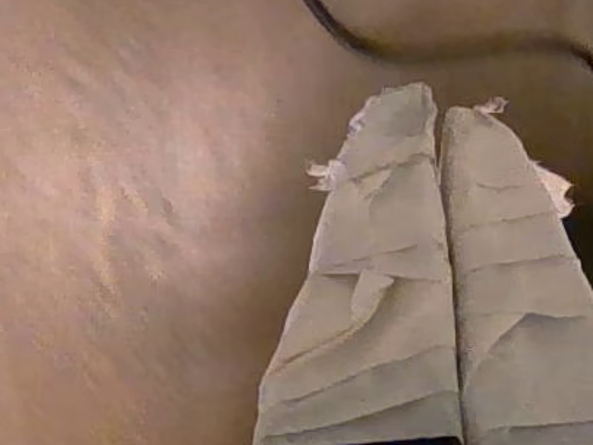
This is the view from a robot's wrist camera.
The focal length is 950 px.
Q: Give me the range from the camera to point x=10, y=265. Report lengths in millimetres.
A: 689 mm
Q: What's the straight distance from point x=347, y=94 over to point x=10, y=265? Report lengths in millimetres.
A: 269 mm
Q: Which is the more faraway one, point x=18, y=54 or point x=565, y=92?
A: Point x=565, y=92
